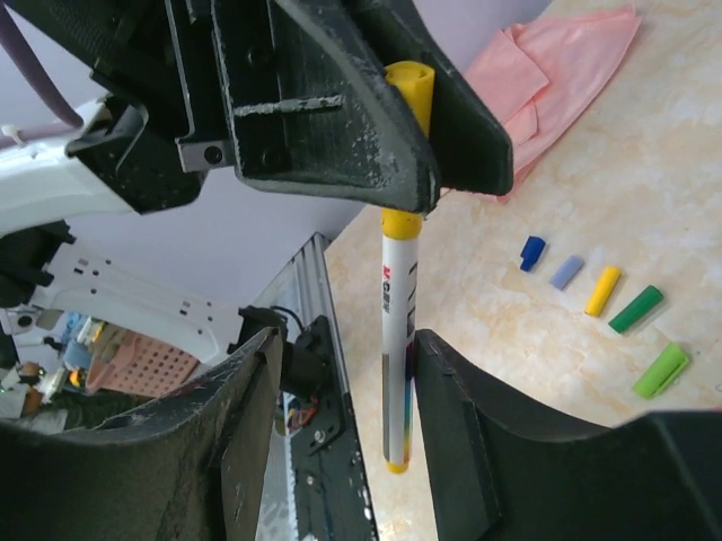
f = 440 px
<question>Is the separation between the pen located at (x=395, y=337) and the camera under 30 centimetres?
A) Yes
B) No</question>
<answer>A</answer>
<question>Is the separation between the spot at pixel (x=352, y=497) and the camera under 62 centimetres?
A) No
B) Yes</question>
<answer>B</answer>
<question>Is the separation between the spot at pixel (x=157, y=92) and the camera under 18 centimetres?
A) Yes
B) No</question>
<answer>B</answer>
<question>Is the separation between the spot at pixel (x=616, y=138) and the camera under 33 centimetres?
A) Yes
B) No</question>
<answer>B</answer>
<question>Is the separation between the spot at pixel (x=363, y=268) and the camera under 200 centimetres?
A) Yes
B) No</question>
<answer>A</answer>
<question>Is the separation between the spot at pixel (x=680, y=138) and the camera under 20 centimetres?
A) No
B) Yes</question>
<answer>A</answer>
